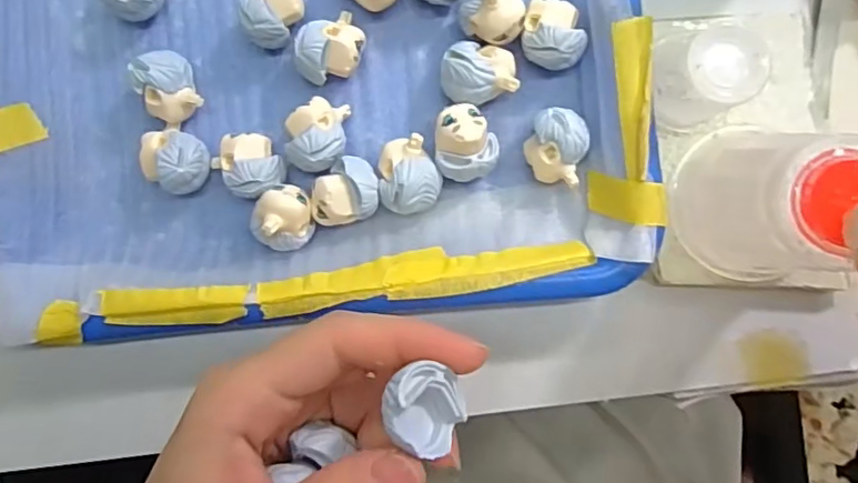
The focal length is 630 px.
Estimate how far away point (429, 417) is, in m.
0.158
